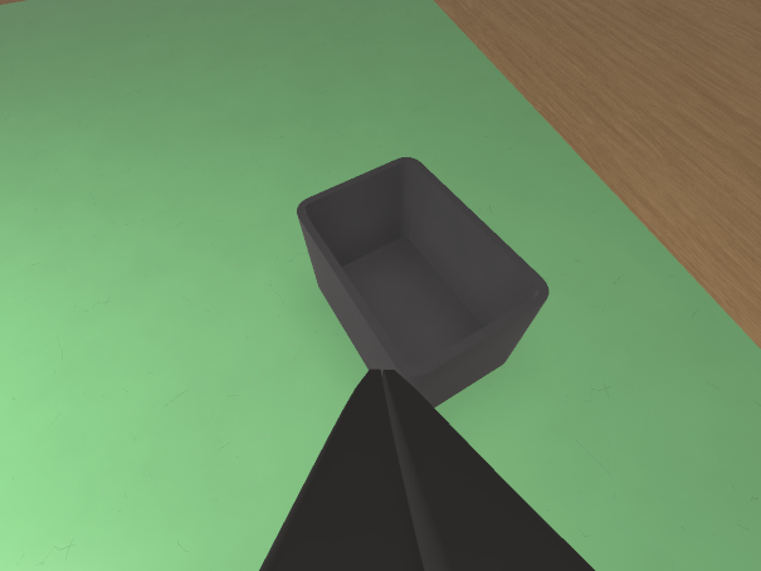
Operator: In this image, is the bin at (419, 278) less than 0.3 m from the tips of the fingers?
Robot: yes
Operator: Moving forward 0.028 m along where it's aimed, does the hand stay short of the spot at (757, 521)?
Robot: yes
Operator: What's the planar correction from the current tool axis to the spot at (683, 416)? Tell me briefly.
Robot: 0.200 m right and 0.073 m down should do it.
Operator: In the wrist view, how should the gripper be shifted to sit in line with the spot at (757, 521)? Tell me briefly.
Robot: Shift it 0.213 m right and 0.113 m down.
